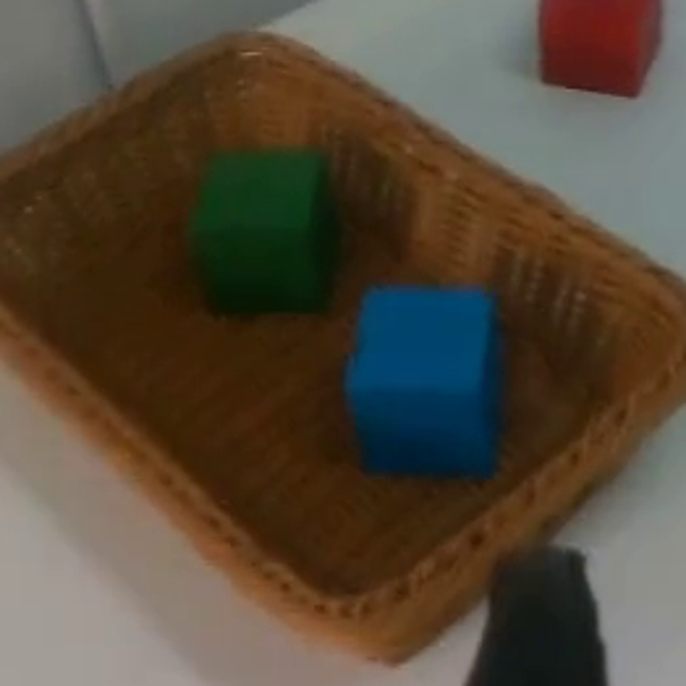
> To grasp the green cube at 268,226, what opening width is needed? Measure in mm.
62 mm.
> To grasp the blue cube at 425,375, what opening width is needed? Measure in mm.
57 mm.
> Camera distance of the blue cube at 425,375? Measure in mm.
567 mm.
